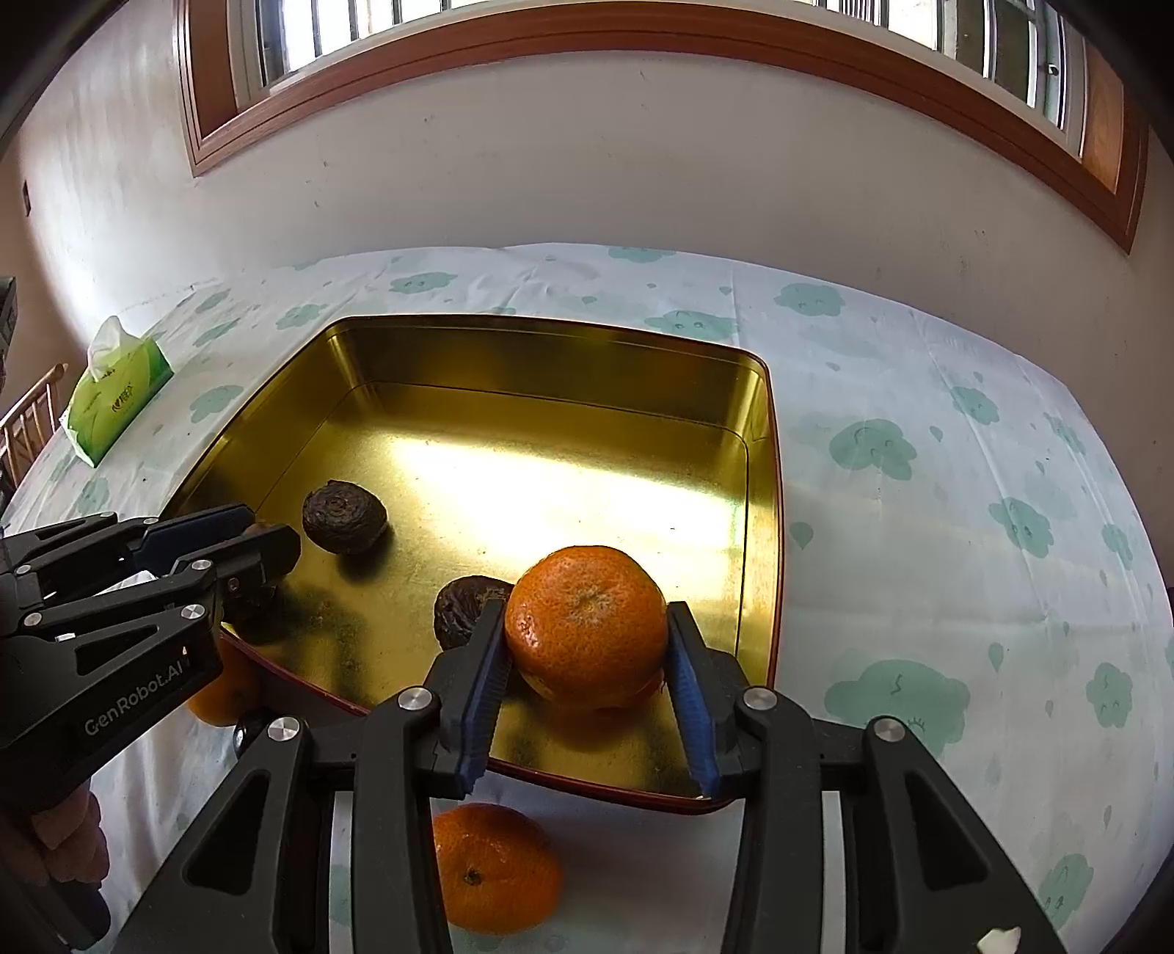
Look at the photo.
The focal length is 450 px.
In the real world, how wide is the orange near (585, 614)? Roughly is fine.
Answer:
4 cm
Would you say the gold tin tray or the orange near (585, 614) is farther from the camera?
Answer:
the gold tin tray
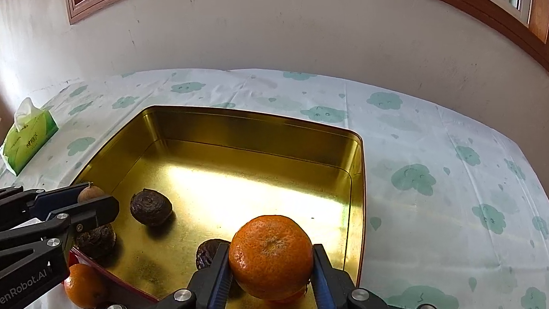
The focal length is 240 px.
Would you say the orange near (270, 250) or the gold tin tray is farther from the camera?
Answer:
the gold tin tray
